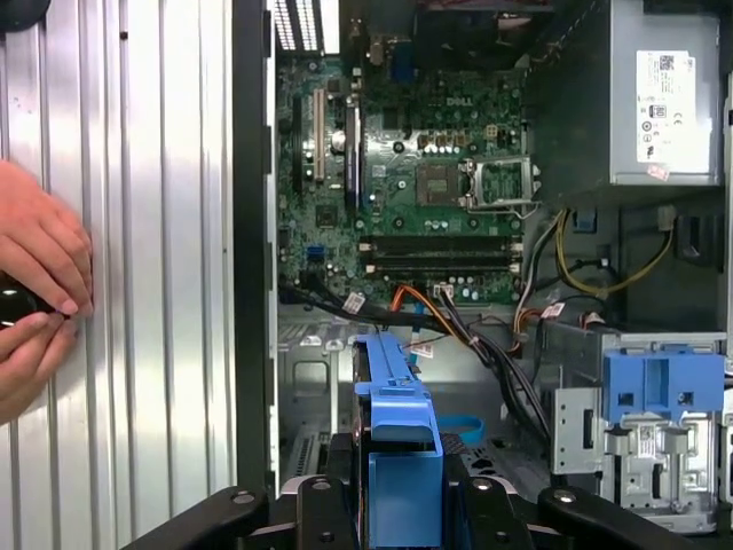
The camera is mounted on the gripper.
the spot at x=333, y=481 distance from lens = 4.5 in
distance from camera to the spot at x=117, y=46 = 18.0 in
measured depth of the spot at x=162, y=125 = 18.1 in
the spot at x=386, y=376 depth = 6.9 in
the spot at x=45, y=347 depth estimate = 16.3 in
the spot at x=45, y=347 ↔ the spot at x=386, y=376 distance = 15.2 in
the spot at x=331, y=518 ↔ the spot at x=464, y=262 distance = 14.7 in
